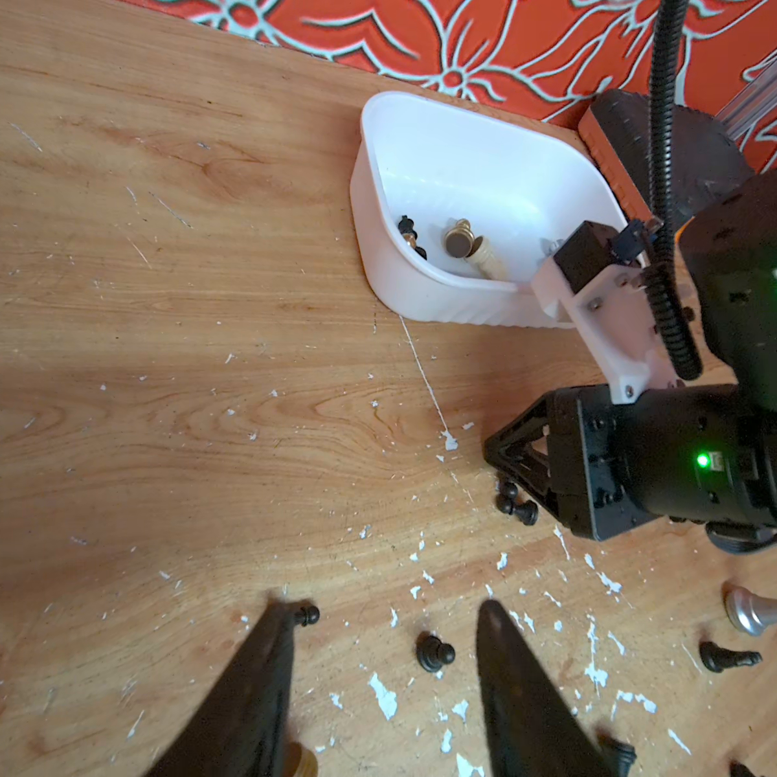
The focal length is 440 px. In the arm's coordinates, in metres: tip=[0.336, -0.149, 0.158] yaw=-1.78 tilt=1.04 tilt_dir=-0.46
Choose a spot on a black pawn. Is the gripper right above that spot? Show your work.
Black pawn: at (719, 659)
Going straight down, the gripper lands at: (267, 632)
Gap right in the image: about 0.304 m
Gap up in the image: about -0.014 m
Image right, in the arm's axes = (cos(yaw), sin(yaw)) = (cos(-1.78), sin(-1.78)) = (-0.208, -0.978)
Image up, in the arm's axes = (-sin(yaw), cos(yaw)) = (0.978, -0.208)
Move = gap right * image right + gap up * image up = 0.304 * (-0.208, -0.978) + (-0.014) * (0.978, -0.208) = (-0.077, -0.294) m
New position = tip + move = (0.336, -0.149) + (-0.077, -0.294) = (0.259, -0.443) m
Distance to move = sqrt((-0.077)^2 + (-0.294)^2) = 0.304 m
Lined up (within 0.02 m)? 0.304 >= 0.02, so no
